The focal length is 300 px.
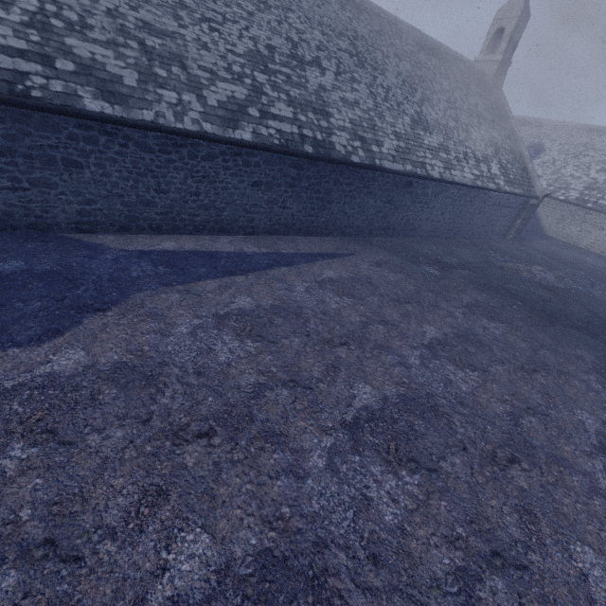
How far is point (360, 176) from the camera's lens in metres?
11.5

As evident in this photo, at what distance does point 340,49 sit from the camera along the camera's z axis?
12250 millimetres

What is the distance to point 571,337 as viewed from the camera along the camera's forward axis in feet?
30.1

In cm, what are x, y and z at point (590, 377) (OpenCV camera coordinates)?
(705, 182, 744)

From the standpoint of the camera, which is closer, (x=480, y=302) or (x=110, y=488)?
(x=110, y=488)

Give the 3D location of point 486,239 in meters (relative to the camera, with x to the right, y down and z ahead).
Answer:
(11.44, -3.99, 18.92)

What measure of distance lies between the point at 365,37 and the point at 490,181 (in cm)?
944

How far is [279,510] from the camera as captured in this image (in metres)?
3.43

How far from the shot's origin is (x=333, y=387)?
524 centimetres

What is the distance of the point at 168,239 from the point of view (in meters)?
8.84

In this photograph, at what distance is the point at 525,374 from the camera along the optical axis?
6906mm

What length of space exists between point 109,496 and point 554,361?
9602 mm

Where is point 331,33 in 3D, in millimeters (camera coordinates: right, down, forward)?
(1171, -10919, 12281)

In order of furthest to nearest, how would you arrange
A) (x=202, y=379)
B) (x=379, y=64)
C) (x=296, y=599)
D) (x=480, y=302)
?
(x=379, y=64)
(x=480, y=302)
(x=202, y=379)
(x=296, y=599)

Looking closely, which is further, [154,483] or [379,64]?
[379,64]

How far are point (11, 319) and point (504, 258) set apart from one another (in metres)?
18.7

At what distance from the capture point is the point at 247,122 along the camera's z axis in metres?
8.83

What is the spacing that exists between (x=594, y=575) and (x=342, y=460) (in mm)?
3150

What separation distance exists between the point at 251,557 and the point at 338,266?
8.01 m

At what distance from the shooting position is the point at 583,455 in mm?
5172

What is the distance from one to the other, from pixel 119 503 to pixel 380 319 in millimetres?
6088

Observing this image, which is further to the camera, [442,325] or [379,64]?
[379,64]

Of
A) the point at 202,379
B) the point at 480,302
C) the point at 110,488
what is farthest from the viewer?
the point at 480,302
